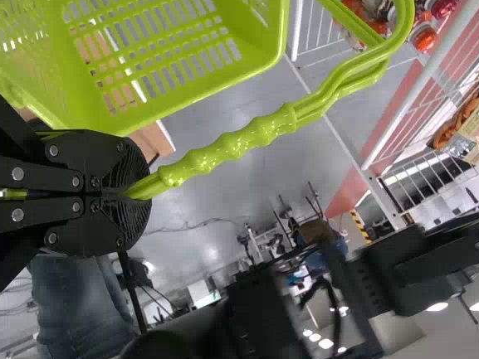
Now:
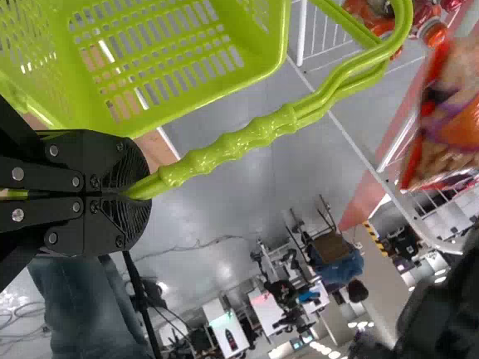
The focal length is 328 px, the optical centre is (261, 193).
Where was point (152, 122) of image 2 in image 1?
[149, 115]
